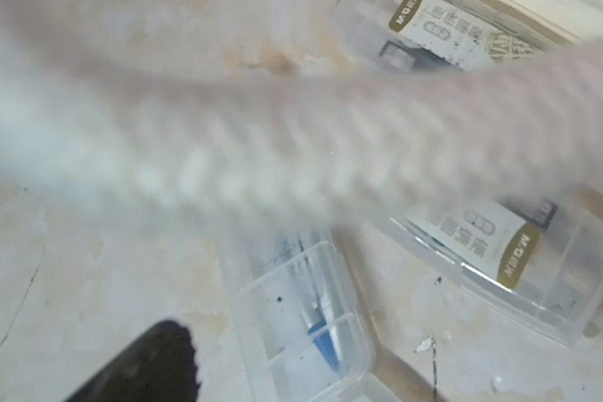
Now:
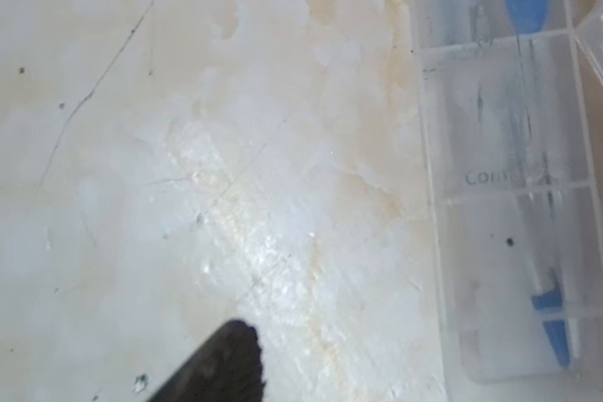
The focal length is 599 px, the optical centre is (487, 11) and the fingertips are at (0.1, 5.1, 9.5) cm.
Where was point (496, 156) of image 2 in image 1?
[269, 246]
